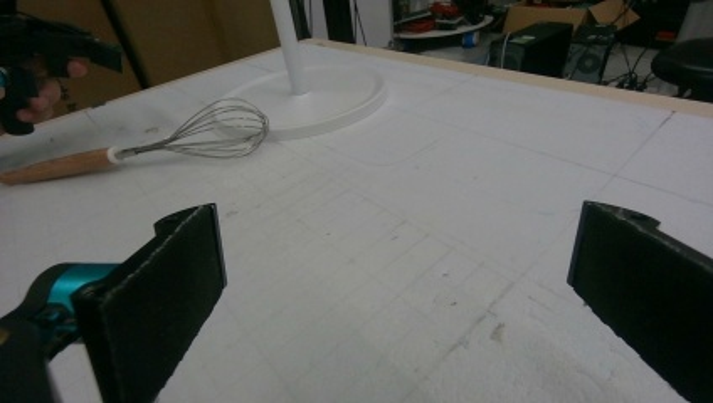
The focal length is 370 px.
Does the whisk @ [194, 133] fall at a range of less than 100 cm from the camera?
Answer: yes
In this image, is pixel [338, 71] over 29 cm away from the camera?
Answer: yes
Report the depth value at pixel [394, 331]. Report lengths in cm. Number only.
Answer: 17.3
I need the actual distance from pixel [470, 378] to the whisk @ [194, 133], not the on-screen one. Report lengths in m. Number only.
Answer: 0.373
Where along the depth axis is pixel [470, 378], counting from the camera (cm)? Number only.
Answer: 15.0
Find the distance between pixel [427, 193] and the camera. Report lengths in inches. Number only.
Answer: 10.2
